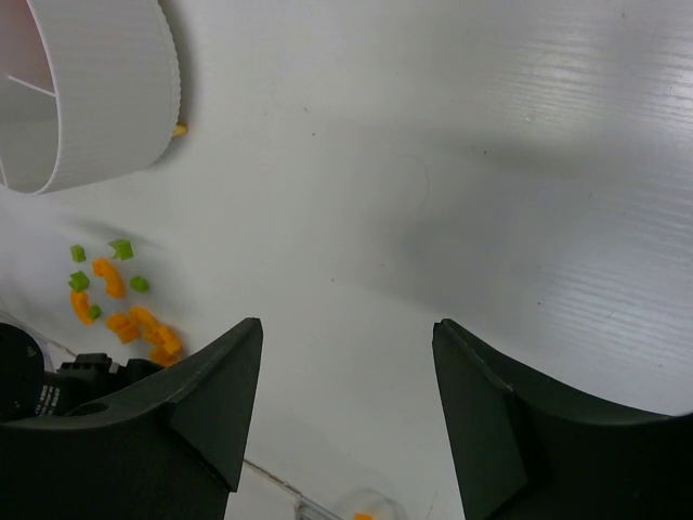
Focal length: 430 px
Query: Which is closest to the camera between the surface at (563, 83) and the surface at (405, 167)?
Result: The surface at (563, 83).
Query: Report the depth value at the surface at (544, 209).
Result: 20.5 cm.
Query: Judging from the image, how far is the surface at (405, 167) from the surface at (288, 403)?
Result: 22.7 cm.
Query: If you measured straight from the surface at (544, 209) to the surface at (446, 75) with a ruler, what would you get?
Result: 8.0 cm.
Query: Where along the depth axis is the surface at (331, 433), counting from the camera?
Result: 34.5 cm.
